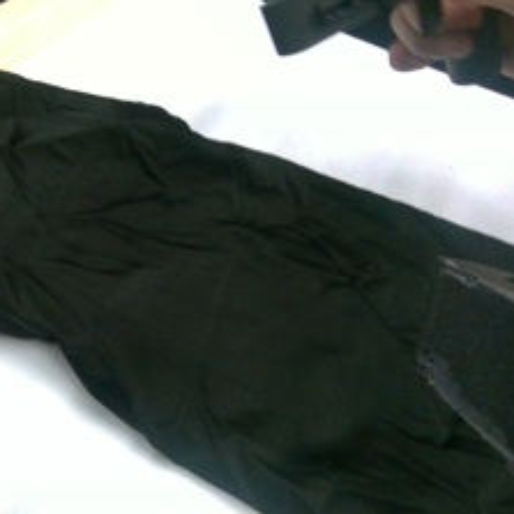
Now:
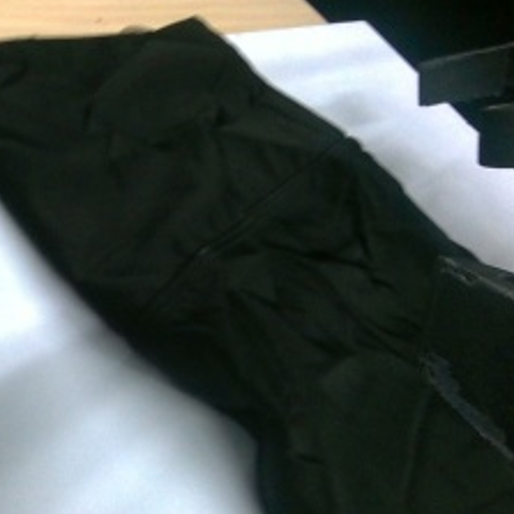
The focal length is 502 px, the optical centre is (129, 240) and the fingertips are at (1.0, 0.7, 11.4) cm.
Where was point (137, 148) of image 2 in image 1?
out of view
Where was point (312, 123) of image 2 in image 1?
[92, 105]
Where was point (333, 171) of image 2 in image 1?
[110, 137]
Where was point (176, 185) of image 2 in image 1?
out of view
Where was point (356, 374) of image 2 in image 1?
[150, 278]
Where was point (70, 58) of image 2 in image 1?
out of view
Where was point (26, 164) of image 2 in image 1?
out of view
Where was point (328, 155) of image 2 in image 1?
[102, 127]
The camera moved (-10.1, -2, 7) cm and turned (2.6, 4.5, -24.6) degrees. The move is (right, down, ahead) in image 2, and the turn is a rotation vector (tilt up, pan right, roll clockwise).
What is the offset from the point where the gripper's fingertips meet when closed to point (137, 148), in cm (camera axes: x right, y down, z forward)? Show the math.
Match in image 1: out of view, so can't triangulate
Depth ≈ 19.9 cm
Right of the camera = (x - centre x) · depth / focal length = (137 - 129) · 19.9 / 502 = 0.3 cm
Down from the camera = (y - centre y) · depth / focal length = (148 - 240) · 19.9 / 502 = -3.6 cm
Offset = (right, down, depth) - fingertips = (0.3, -3.6, 19.9) - (1.0, 0.7, 11.4) = (-0.7, -4.3, 8.5) cm
Is that point where the fingertips would close? no
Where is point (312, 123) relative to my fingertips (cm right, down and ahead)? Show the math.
Match in image 1: (92, 105)
Lens distortion: small
With the camera's turn undone = (92, 105) rotated by (-2.6, -4.5, 24.6) degrees = (109, 117)
Disparity in x = 109 - 312 = -203 px
Pixels from centre = 109 - 129 = -20 px
Depth = (focal length · move right - pixels from centre · move ahead) / disparity = (502 · (-10.1) - (-20) · 7) / (-203) = (-5070.2 - (-140)) / (-203) = -4930.2 / (-203) = 24.3 cm
Right of the camera = (x - centre x) · depth / focal length = (312 - 129) · 24.3 / 502 = 8.9 cm
Down from the camera = (y - centre y) · depth / focal length = (123 - 240) · 24.3 / 502 = -5.7 cm
Offset = (right, down, depth) - fingertips = (8.9, -5.7, 24.3) - (1.0, 0.7, 11.4) = (7.9, -6.4, 12.9) cm
Is that point where the fingertips would close? no
